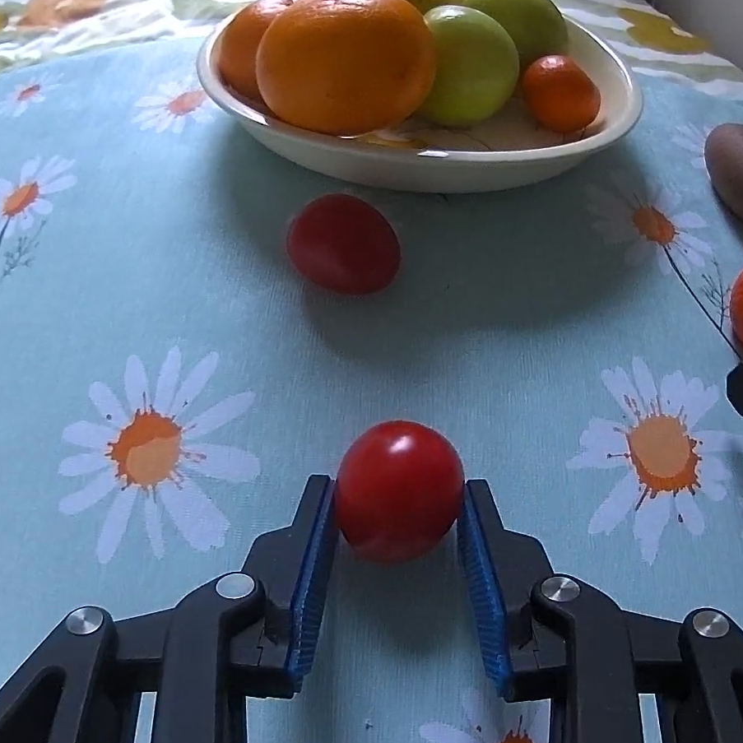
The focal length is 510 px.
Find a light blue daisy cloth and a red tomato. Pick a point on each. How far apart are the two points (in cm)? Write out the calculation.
Light blue daisy cloth: pixel (72, 320), depth ≈ 15.0 cm
Red tomato: pixel (400, 500), depth ≈ 10.2 cm
Offset in the image plane ≈ 12.2 cm
Depth offset = 15.0 − 10.2 = 4.8 cm
Distance = √(offset in the image plane² + depth offset²) = √(12.2² + 4.8²) = 13.1 cm
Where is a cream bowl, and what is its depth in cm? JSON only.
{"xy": [615, 99], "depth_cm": 19.3}
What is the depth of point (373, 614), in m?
0.11
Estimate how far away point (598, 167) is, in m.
0.21
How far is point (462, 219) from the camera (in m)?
0.18
